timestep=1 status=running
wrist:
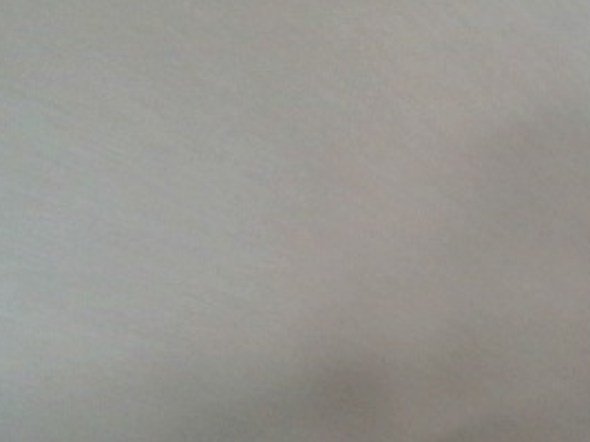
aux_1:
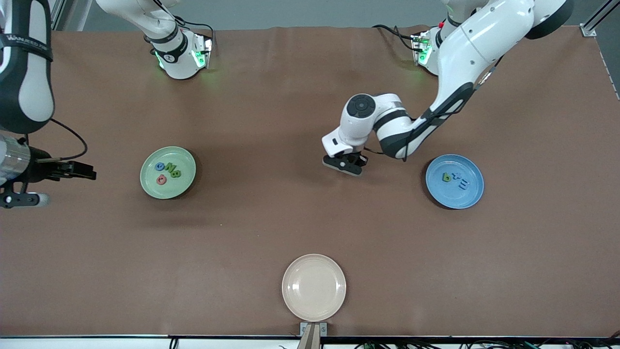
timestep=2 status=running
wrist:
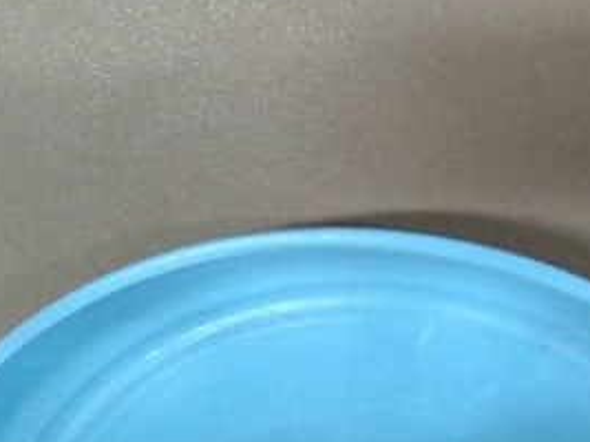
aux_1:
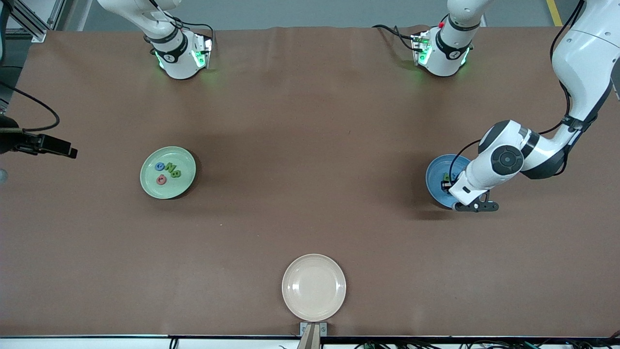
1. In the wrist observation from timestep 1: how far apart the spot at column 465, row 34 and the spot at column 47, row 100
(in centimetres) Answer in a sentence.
The segment joining the spot at column 465, row 34 and the spot at column 47, row 100 has a length of 8.6 centimetres.
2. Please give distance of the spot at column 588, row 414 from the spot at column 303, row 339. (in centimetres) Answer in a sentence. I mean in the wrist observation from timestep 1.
The spot at column 303, row 339 lies at a distance from the spot at column 588, row 414 of about 6.2 centimetres.
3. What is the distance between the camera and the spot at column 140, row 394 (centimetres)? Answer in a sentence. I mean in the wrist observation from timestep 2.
The estimated depth of the spot at column 140, row 394 from the camera is 17.4 centimetres.
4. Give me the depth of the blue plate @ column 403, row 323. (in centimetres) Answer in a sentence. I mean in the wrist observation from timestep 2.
The camera is separated from the blue plate @ column 403, row 323 by 15.8 centimetres.
